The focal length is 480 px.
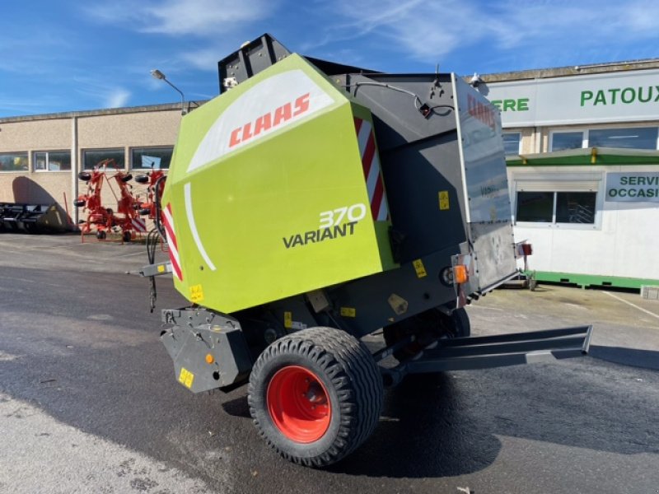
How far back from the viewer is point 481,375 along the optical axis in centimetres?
493

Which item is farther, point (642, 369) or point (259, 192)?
point (642, 369)

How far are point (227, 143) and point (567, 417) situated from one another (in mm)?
3500

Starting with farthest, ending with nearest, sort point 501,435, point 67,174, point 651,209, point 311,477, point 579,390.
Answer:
point 67,174 → point 651,209 → point 579,390 → point 501,435 → point 311,477

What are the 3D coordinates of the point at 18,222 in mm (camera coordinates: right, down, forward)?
(-13678, -1069, 20953)

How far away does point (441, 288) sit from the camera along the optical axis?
3.22 metres

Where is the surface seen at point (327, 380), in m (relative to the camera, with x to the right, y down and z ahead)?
(-0.01, 0.83, 2.95)

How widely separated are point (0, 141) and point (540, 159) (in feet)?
83.6

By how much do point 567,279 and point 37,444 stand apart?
1034 centimetres

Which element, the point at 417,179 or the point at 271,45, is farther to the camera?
the point at 271,45

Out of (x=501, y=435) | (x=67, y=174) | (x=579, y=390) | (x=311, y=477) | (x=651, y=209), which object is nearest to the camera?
(x=311, y=477)

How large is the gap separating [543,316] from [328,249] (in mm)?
5941

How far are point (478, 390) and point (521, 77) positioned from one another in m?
9.14

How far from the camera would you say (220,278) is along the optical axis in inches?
142

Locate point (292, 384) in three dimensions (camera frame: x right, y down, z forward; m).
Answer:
(-0.26, 0.97, 3.37)

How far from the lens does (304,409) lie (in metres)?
3.40

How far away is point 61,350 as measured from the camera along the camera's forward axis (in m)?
5.55

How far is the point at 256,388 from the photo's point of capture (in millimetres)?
3293

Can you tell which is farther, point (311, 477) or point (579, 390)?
point (579, 390)

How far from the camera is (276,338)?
12.3 ft

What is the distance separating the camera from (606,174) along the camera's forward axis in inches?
400

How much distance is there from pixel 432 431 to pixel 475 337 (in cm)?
100

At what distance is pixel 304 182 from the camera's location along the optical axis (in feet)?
10.4
